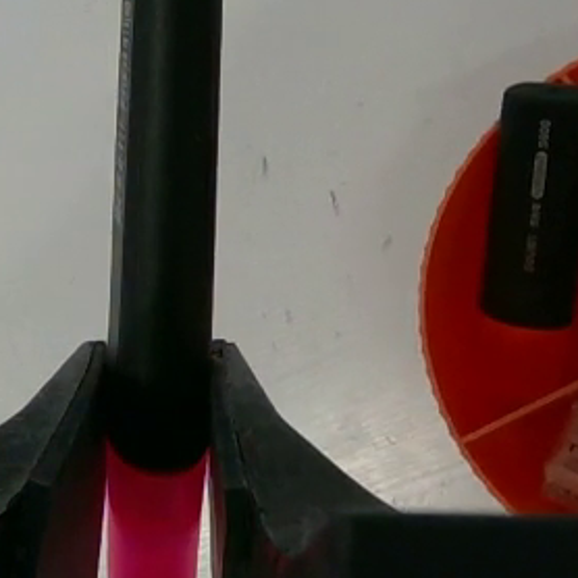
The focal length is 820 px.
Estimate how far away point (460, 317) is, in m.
0.237
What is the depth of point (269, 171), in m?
0.361
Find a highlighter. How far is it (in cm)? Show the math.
Pixel: (161, 306)
Endpoints: (111, 292), (211, 295)
Apparent size = sqrt((211 - 111)**2 + (295 - 292)**2) = 100 px
Physical size ~ 1.5 cm
Distance = focal length * physical size / apparent size = 820 * 1.5 / 100 = 12.3 cm
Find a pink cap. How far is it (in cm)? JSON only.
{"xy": [138, 556], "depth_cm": 4.1}
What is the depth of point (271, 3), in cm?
37.5
